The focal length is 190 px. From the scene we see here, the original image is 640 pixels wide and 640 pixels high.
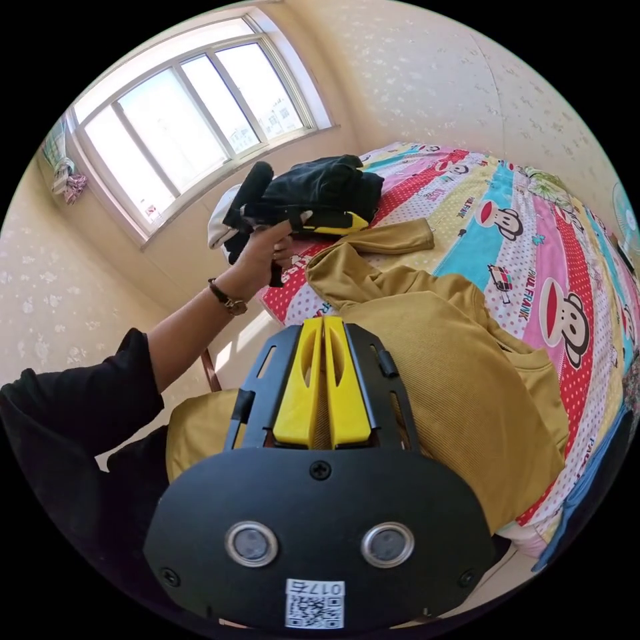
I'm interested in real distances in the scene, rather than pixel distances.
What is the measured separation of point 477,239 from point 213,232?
0.762 m

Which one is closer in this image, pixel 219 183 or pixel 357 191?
pixel 357 191

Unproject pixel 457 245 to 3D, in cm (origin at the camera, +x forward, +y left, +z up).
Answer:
(34.7, -32.0, 19.1)

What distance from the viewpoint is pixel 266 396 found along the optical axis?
0.072 metres

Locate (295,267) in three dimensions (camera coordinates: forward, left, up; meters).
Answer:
(0.464, 0.065, 0.152)

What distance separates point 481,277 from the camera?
0.291 m

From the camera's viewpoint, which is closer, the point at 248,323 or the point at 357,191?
the point at 357,191

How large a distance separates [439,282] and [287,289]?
1.059 feet

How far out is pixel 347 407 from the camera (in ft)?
0.223

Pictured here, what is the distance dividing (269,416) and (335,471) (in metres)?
0.032

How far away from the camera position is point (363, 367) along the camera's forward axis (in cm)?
8.4

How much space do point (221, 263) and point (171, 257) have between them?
0.388m

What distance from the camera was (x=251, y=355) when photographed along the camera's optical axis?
1.203m

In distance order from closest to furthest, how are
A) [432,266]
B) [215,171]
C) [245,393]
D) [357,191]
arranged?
[245,393]
[432,266]
[357,191]
[215,171]

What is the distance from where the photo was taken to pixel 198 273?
3.972ft

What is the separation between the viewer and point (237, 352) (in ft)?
4.140

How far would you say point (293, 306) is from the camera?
403 millimetres

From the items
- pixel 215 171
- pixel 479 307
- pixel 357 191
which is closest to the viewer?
pixel 479 307

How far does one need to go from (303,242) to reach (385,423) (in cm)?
54.5

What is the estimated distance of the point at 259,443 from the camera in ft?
0.183

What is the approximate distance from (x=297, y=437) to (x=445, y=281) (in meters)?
0.315

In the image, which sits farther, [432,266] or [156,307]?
[156,307]

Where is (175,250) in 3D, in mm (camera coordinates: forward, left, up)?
(1010, 1016, 529)
